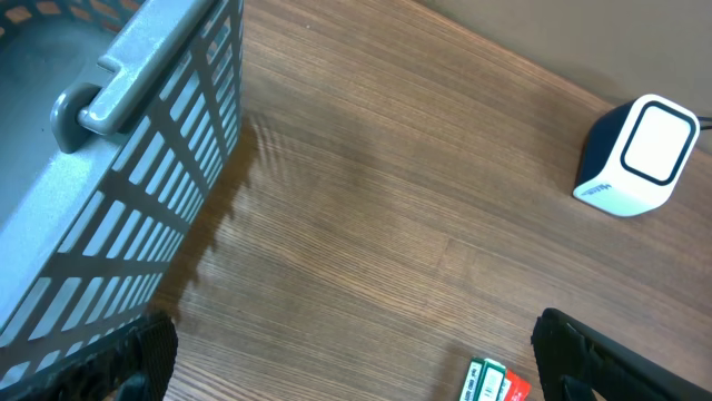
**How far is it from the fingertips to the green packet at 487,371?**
Estimated at 33.6 cm.

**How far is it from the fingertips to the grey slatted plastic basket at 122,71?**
Estimated at 11.1 cm.

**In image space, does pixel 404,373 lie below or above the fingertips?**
In the picture, pixel 404,373 is below the fingertips.

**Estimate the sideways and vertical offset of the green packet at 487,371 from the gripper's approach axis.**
Move 13.6 cm right and 24.6 cm down.

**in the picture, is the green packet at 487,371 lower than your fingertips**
Yes.

